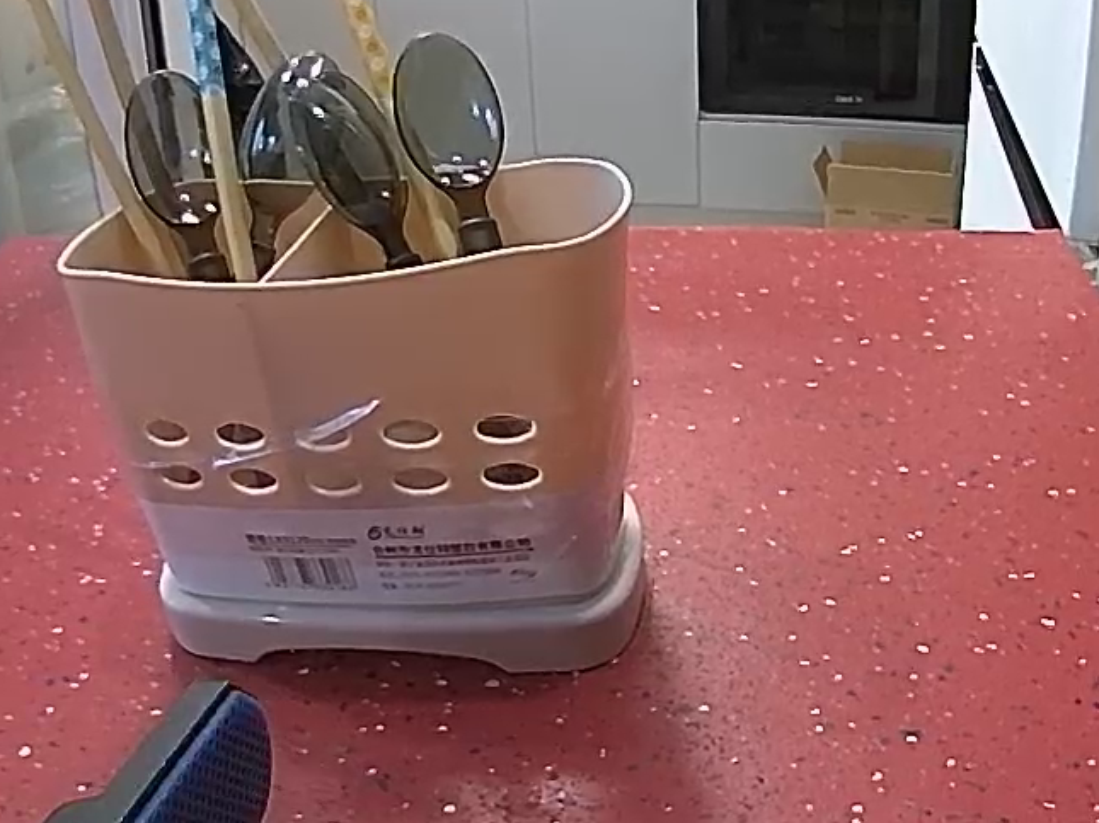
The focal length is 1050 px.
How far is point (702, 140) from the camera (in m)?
2.043
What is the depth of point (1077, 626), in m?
0.309
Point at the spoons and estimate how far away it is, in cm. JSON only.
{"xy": [447, 116], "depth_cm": 29.7}
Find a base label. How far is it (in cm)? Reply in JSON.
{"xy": [379, 563], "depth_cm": 28.0}
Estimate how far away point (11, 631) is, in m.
0.302
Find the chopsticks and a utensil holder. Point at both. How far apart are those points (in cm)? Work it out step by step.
Chopsticks: pixel (67, 70), depth ≈ 26.9 cm
Utensil holder: pixel (353, 406), depth ≈ 25.4 cm
Gap across the image ≈ 14.9 cm
Depth gap = 26.9 − 25.4 = 1.5 cm
Total distance = √(gap across the image² + depth gap²) = √(14.9² + 1.5²) = 15.0 cm
